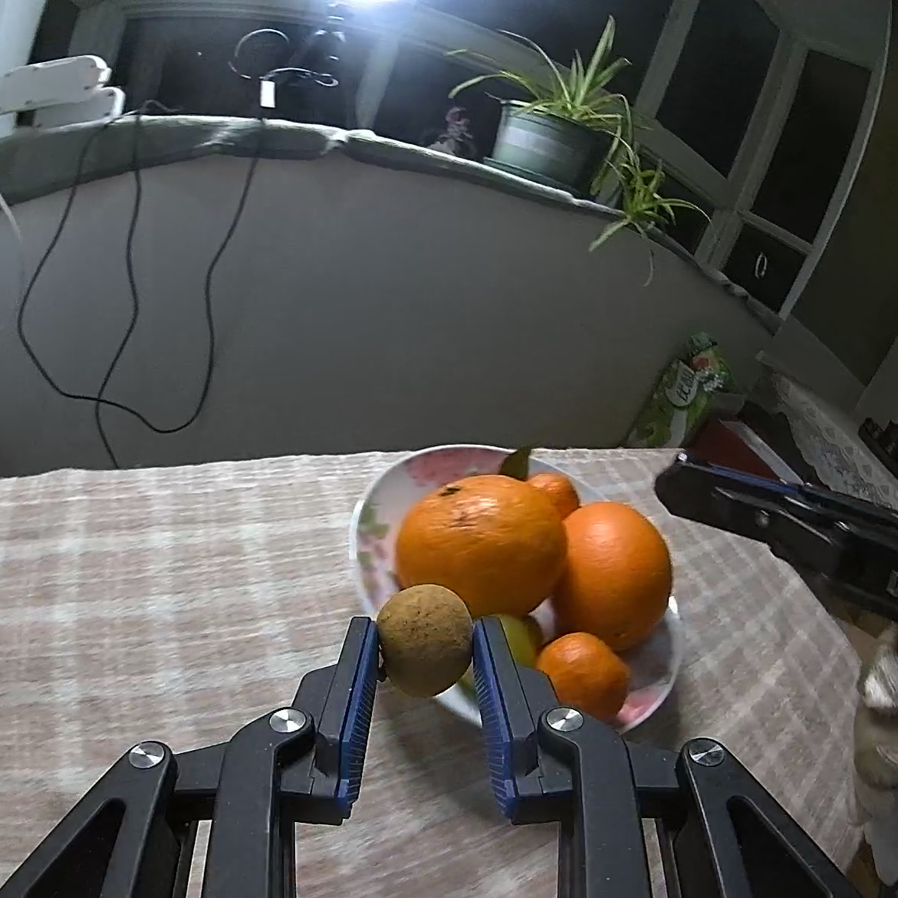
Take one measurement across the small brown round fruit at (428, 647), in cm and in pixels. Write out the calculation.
Actual size: about 2.9 cm
Opposite edges: (418, 585), (436, 694)
Size in pixels = sqrt((436 - 418)^2 + (694 - 585)^2) = 110 px
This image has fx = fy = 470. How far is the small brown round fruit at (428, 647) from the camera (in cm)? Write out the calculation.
Depth = focal length * actual size / size in pixels = 470 * 2.9 / 110 = 12.4 cm
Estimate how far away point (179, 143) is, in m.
0.288
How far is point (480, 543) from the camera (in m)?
0.174
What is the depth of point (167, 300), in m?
0.392
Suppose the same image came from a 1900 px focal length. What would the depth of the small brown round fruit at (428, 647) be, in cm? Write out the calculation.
Depth = focal length * actual size / size in pixels = 1900 * 2.9 / 110 = 50.1 cm
